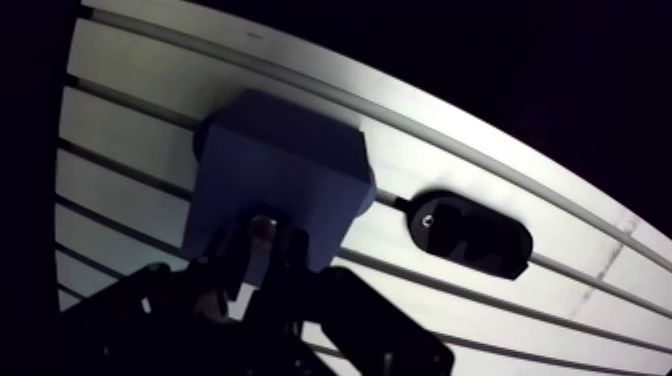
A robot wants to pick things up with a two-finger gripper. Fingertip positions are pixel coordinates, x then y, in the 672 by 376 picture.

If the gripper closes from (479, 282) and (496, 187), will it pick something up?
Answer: Yes

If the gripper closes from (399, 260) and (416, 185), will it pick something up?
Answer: No

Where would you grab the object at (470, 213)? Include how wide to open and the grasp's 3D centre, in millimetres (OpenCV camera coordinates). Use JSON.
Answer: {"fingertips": [[465, 271], [490, 195]], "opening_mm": 61, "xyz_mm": [102, 26, 254]}

